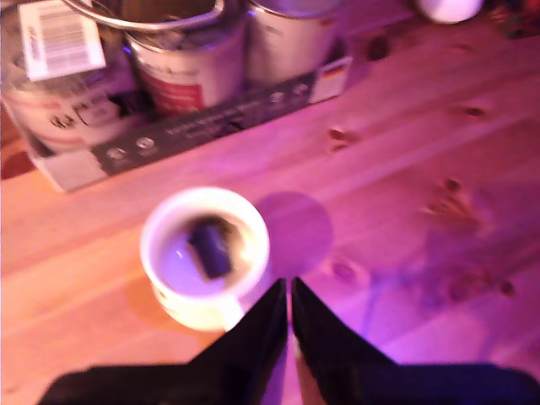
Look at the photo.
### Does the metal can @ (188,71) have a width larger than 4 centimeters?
yes

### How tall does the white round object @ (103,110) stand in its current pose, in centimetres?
11.3 centimeters

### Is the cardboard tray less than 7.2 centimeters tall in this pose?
yes

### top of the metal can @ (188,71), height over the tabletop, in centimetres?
12.3 centimeters

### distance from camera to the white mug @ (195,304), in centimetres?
23.2 centimeters

